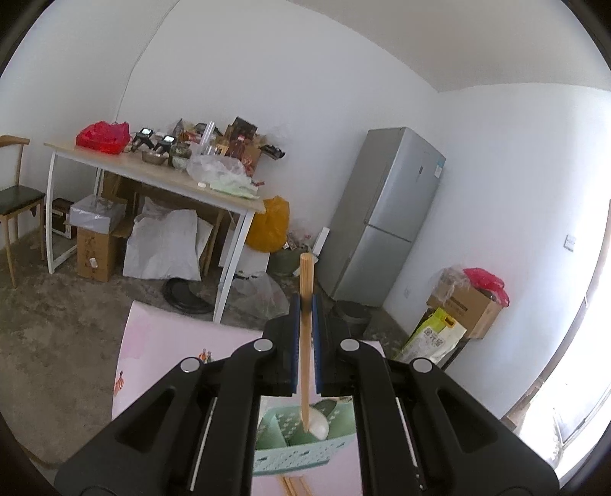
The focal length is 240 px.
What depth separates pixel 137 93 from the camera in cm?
144.9

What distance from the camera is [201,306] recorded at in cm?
126.0

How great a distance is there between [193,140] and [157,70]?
3.629 ft

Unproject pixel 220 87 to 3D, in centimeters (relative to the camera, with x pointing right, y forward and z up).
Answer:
(-78.3, 166.8, 140.1)

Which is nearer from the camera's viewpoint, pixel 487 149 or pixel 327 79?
pixel 487 149

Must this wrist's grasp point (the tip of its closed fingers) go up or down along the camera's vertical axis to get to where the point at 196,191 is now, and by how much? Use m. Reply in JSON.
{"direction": "up", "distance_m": 0.226}

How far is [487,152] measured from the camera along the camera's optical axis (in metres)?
1.489

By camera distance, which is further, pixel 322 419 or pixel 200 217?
pixel 200 217

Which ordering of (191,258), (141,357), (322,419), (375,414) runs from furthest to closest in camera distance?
(191,258)
(141,357)
(322,419)
(375,414)

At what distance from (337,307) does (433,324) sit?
66.2 cm

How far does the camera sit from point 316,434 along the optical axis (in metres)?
0.213

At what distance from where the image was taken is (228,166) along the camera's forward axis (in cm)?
93.5

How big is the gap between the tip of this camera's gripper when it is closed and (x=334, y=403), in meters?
0.249

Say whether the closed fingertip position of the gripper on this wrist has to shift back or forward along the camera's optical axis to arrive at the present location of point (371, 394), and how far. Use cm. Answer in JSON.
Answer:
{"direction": "back", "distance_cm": 8.0}

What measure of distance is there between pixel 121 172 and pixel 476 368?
91.68 inches

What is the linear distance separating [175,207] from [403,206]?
178.7cm

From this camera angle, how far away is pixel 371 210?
1.818 meters

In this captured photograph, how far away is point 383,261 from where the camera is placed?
2004 millimetres

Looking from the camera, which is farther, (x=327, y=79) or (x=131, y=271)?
(x=327, y=79)

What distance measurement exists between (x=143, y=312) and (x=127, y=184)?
4.938ft

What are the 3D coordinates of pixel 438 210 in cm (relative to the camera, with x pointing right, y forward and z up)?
(121.7, 191.1, 30.2)

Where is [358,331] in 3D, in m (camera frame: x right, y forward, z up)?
(0.351, 1.501, -0.607)

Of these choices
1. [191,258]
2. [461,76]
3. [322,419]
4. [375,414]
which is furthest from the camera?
[461,76]

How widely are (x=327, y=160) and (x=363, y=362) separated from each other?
2.253m

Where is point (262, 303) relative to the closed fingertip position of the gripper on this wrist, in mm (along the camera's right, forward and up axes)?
(-268, 1244, -337)

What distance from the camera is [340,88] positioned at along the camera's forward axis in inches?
76.23

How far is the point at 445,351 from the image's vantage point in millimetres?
1090
